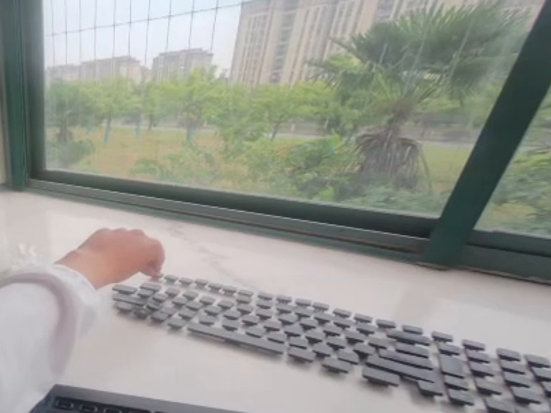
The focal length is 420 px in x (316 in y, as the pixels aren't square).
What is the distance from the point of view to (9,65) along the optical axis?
3.022 feet

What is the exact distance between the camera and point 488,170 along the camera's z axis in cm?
74.5

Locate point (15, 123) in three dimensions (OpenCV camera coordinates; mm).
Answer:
(-624, -304, 976)

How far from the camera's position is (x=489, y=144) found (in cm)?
73.4

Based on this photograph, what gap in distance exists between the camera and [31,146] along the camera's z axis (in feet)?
3.370

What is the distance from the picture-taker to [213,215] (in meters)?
0.947

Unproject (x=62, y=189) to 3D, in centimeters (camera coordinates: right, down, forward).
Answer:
(-52.0, -7.7, 102.9)

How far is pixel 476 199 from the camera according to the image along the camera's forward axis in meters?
0.762

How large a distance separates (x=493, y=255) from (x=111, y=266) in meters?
0.584

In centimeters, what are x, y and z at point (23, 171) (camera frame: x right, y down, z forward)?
(-63.4, -14.6, 102.5)

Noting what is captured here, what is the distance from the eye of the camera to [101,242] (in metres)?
0.410

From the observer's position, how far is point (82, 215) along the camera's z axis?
97.8 centimetres

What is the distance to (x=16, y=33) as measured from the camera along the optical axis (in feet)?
2.973
